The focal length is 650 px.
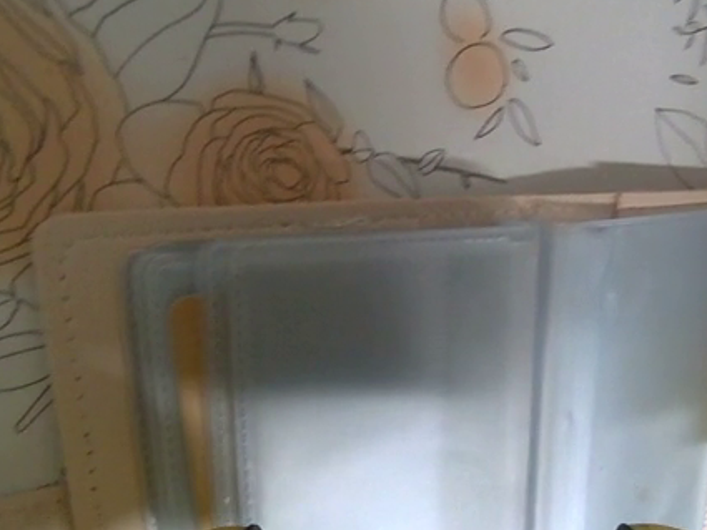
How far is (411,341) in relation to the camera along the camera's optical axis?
0.370 ft

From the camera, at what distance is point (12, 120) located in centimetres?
9.4

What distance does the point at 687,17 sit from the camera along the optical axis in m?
0.13

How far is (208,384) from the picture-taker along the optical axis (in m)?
0.11

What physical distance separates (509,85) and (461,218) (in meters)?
0.03

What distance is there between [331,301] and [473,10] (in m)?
0.06

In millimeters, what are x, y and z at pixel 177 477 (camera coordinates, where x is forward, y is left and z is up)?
(108, 29, -35)

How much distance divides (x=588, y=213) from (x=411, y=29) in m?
0.05

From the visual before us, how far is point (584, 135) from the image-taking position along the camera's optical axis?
12.8 cm

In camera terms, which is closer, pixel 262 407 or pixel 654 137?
pixel 262 407

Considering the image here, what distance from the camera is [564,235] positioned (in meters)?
0.12

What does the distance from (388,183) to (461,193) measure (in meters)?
0.01

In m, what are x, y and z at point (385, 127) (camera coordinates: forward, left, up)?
(0.113, -0.006, 0.023)

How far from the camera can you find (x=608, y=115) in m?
0.13

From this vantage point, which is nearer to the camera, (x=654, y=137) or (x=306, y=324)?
(x=306, y=324)

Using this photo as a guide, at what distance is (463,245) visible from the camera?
0.373 feet
